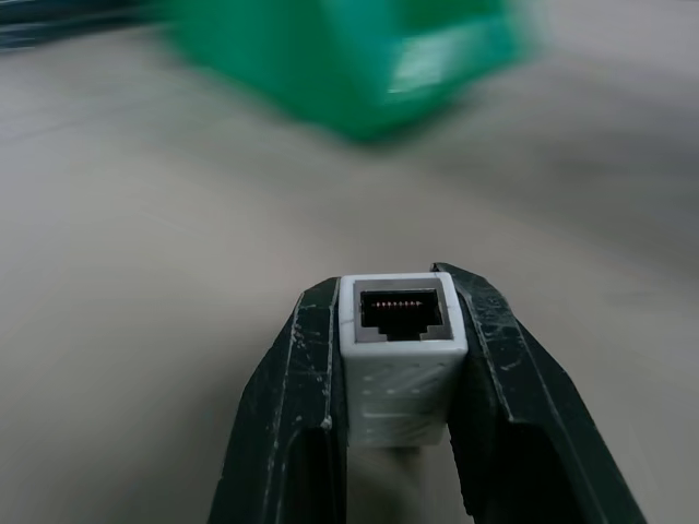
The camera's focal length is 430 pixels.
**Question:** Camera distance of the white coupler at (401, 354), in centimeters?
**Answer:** 6.7 cm.

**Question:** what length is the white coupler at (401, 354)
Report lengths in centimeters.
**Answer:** 3.3 cm.

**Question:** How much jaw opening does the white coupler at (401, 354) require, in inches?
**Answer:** 0.7 in.

